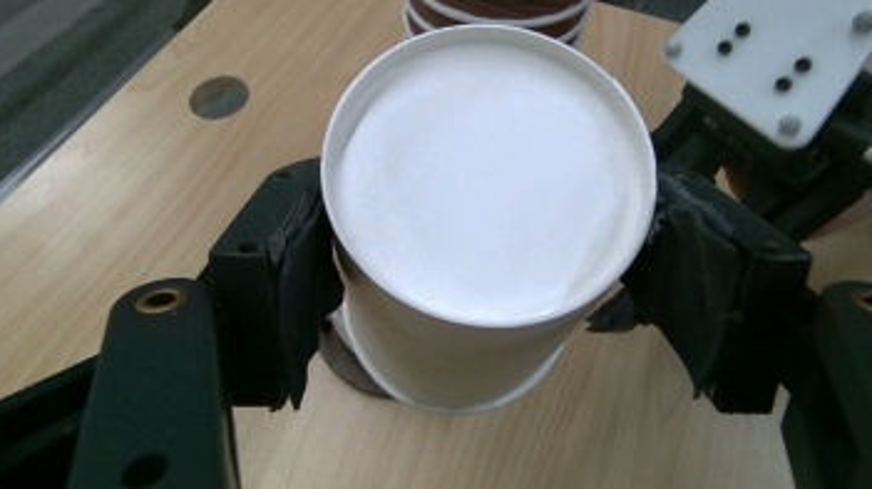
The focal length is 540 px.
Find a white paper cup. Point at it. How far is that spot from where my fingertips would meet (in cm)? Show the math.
Where the fingertips would meet: at (470, 227), depth: about 11.4 cm
White paper cup: at (488, 160), depth: about 9.2 cm
Forward = object depth - fingertip depth = 9.2 - 11.4 = -2.2 cm
Right of the fingertips: about 0.1 cm
Down from the fingertips: about -1.3 cm
Distance = sqrt(forward^2 + right^2 + down^2) = sqrt((-2.2)^2 + 0.1^2 + (-1.3)^2) = 2.6 cm
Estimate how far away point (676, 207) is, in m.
0.089
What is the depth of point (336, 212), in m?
0.086
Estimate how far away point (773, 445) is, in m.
0.297
